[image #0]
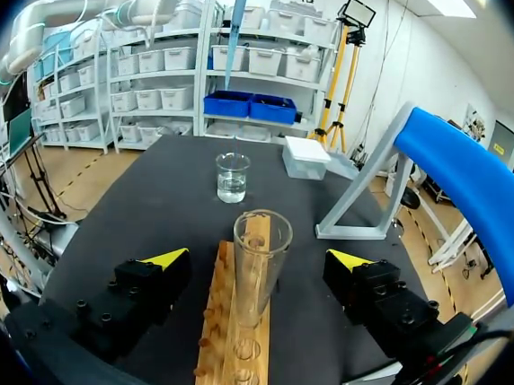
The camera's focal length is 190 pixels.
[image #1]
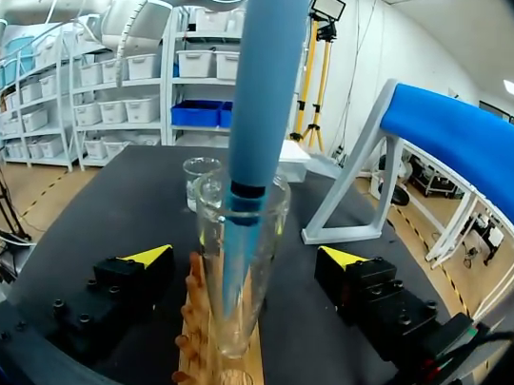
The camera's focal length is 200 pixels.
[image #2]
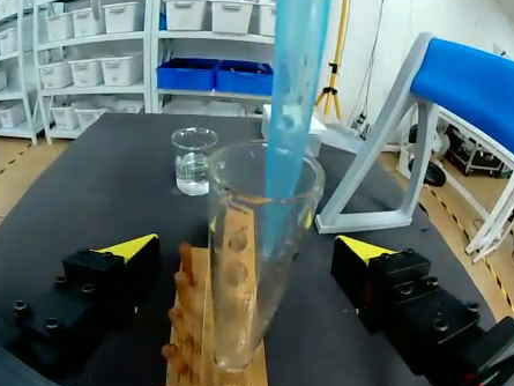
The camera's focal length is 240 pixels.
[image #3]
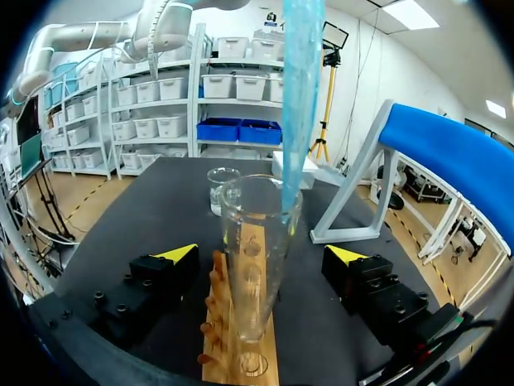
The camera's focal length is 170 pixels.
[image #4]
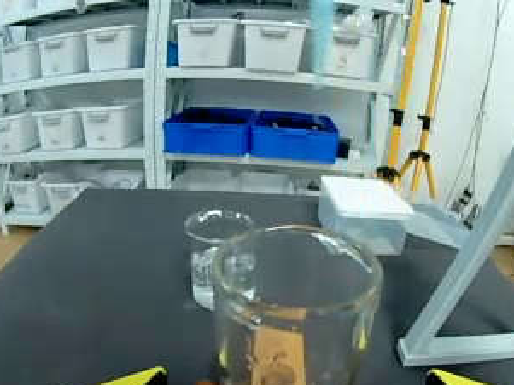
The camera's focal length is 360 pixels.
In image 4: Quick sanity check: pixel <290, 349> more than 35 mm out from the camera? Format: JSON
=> {"estimate": true}
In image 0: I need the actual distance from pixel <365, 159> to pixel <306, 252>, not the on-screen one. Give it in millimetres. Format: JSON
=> {"estimate_mm": 2632}
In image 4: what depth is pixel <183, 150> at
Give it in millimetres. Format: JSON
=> {"estimate_mm": 1744}
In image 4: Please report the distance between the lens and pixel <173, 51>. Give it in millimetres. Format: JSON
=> {"estimate_mm": 1697}
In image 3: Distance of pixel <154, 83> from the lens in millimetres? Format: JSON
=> {"estimate_mm": 1356}
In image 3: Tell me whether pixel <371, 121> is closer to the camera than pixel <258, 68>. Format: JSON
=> {"estimate": false}
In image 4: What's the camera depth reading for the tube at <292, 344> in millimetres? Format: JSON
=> {"estimate_mm": 63}
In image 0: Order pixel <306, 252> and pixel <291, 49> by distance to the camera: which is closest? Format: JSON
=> {"estimate": "pixel <306, 252>"}
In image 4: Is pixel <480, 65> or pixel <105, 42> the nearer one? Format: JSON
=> {"estimate": "pixel <105, 42>"}
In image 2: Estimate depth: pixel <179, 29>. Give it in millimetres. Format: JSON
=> {"estimate_mm": 1298}
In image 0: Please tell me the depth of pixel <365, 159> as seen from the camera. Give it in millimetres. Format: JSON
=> {"estimate_mm": 2404}
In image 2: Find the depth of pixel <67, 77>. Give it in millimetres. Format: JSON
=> {"estimate_mm": 1438}
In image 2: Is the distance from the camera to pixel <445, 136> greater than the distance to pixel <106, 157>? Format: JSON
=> {"estimate": true}
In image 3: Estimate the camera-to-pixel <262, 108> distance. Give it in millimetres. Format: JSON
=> {"estimate_mm": 2031}
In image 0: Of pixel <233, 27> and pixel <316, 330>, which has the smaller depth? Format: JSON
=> {"estimate": "pixel <233, 27>"}
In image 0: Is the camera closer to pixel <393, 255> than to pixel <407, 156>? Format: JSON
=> {"estimate": false}
